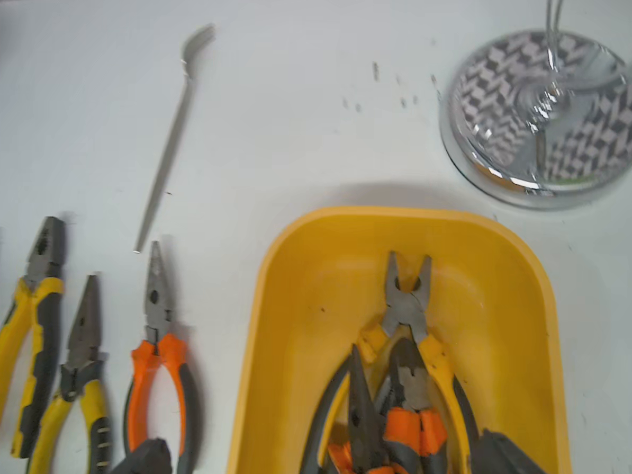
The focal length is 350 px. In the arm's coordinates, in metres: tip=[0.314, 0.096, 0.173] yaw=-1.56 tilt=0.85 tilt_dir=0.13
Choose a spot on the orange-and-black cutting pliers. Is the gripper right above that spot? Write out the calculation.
Orange-and-black cutting pliers: at (161, 350)
Going straight down, the gripper lands at: (331, 421)
Offset right in the image ≈ -0.123 m
Offset up in the image ≈ 0.041 m
Image right, in the arm's axes = (cos(yaw), sin(yaw)) = (cos(-1.56), sin(-1.56)) = (0.011, -1.000)
Image up, in the arm's axes = (-sin(yaw), cos(yaw)) = (1.000, 0.011)
Move = offset right * image right + offset up * image up = -0.123 * (0.011, -1.000) + 0.041 * (1.000, 0.011) = (0.040, 0.123) m
Target = tip + move = (0.314, 0.096) + (0.040, 0.123) = (0.354, 0.219) m
Length of the move = sqrt(0.040^2 + 0.123^2) = 0.129 m
Lined up (within 0.02 m)? 0.129 >= 0.02, so no
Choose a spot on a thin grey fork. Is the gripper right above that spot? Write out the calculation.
Thin grey fork: at (203, 37)
Going straight down, the gripper lands at: (331, 421)
Offset right in the image ≈ -0.129 m
Offset up in the image ≈ 0.348 m
Image right, in the arm's axes = (cos(yaw), sin(yaw)) = (cos(-1.56), sin(-1.56)) = (0.011, -1.000)
Image up, in the arm's axes = (-sin(yaw), cos(yaw)) = (1.000, 0.011)
Move = offset right * image right + offset up * image up = -0.129 * (0.011, -1.000) + 0.348 * (1.000, 0.011) = (0.347, 0.133) m
Target = tip + move = (0.314, 0.096) + (0.347, 0.133) = (0.661, 0.229) m
Length of the move = sqrt(0.347^2 + 0.133^2) = 0.372 m
Lined up (within 0.02 m)? 0.372 >= 0.02, so no
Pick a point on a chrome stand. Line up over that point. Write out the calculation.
Chrome stand: at (545, 112)
Going straight down, the gripper lands at: (331, 421)
Offset right in the image ≈ 0.169 m
Offset up in the image ≈ 0.205 m
Image right, in the arm's axes = (cos(yaw), sin(yaw)) = (cos(-1.56), sin(-1.56)) = (0.011, -1.000)
Image up, in the arm's axes = (-sin(yaw), cos(yaw)) = (1.000, 0.011)
Move = offset right * image right + offset up * image up = 0.169 * (0.011, -1.000) + 0.205 * (1.000, 0.011) = (0.207, -0.167) m
Target = tip + move = (0.314, 0.096) + (0.207, -0.167) = (0.521, -0.071) m
Length of the move = sqrt(0.207^2 + (-0.167)^2) = 0.266 m
Lined up to begin with (within 0.02 m)? 0.266 >= 0.02, so no
